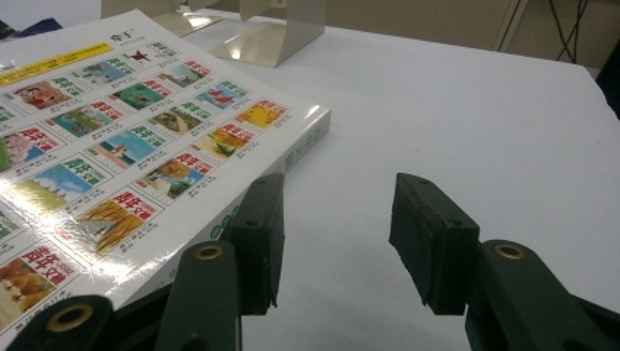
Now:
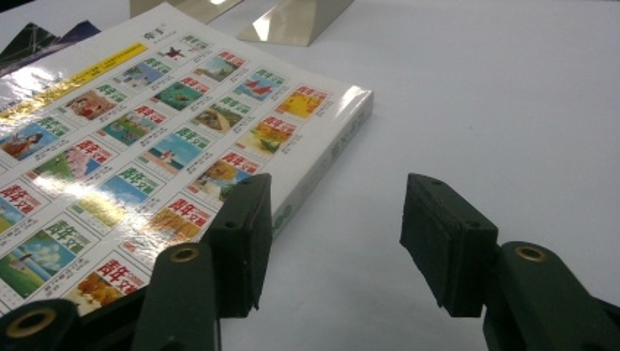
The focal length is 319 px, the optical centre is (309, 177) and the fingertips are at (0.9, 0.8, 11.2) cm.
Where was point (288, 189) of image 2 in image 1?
[238, 191]
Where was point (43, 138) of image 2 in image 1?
out of view
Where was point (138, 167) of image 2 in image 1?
[85, 158]
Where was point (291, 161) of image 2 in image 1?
[245, 166]
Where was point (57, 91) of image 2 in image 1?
[7, 78]
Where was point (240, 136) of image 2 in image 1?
[197, 139]
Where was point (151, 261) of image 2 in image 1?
[85, 249]
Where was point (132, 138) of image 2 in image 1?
[83, 130]
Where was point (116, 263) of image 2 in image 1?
[45, 251]
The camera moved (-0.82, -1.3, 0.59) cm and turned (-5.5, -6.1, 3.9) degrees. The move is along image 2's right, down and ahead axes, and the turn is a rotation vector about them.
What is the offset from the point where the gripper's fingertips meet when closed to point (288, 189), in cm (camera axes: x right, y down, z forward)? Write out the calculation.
Match in image 1: (238, 191)
Lens distortion: small
Corrected for the turn = (238, 191) rotated by (5.5, 6.1, -3.9) degrees = (273, 164)
Disparity in y = 164 - 189 = -25 px
Pixels from centre = 164 - 177 = -13 px
Depth = (focal length * move down - pixels from centre * move ahead) / disparity = (319 * (-1.3) - (-13) * 0.59) / (-25) = (-414.7 - (-7.67)) / (-25) = -407.03 / (-25) = 16.3 cm
Right of the camera = (x - centre x) * depth / focal length = (288 - 309) * 16.3 / 319 = -1.1 cm
Down from the camera = (y - centre y) * depth / focal length = (189 - 177) * 16.3 / 319 = 0.6 cm
From the fingertips = (right, down, depth) - fingertips = (-1.1, 0.6, 16.3) - (0.9, 0.8, 11.2) = (-2.0, -0.2, 5.1) cm
If I closed now, would that point be between the fingertips? no
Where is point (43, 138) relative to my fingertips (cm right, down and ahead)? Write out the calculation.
Match in image 1: out of view, so can't triangulate
Estimated depth ~ 17.4 cm
Right of the camera ~ -14.7 cm
Down from the camera ~ -2.2 cm
From the fingertips = (right, down, depth) - fingertips = (-14.7, -2.2, 17.4) - (0.9, 0.8, 11.2) = (-15.6, -3.0, 6.2) cm
If I closed now, would that point be between the fingertips? no
